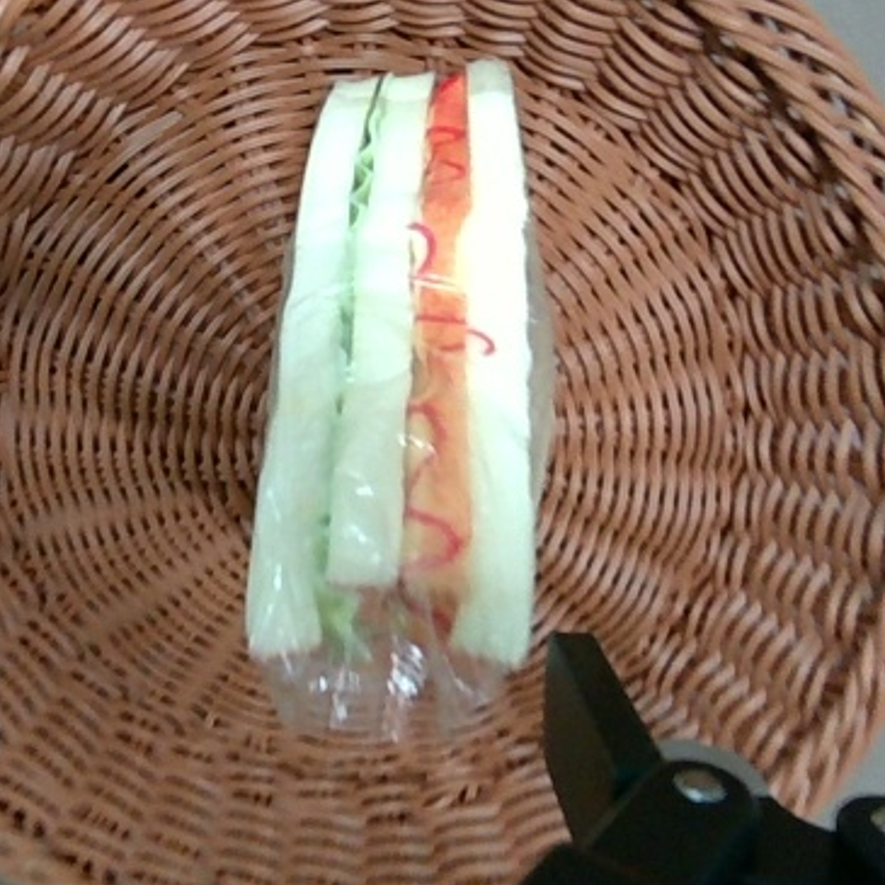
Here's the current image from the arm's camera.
### How wide is the sandwich, so I know how far to open the claw, in centimeters? Just the number.
5.0

### So how far away from us is the sandwich in this picture, in centimeters? Just the number.
17.8

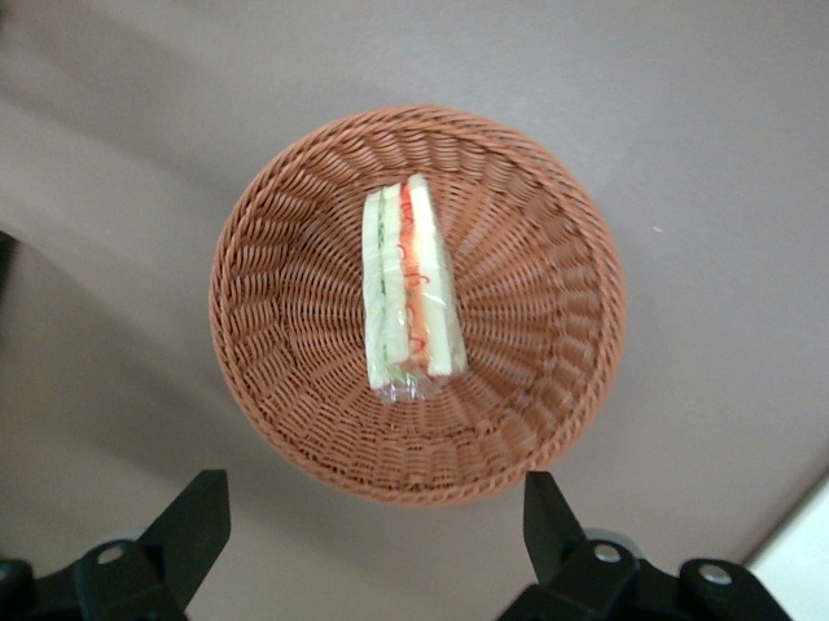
### How wide is the round reddish-brown wicker basket, so I know how far to open the claw, in centimeters? Just the number.
28.7

### So how far away from us is the sandwich in this picture, in centimeters? Just the number.
30.3

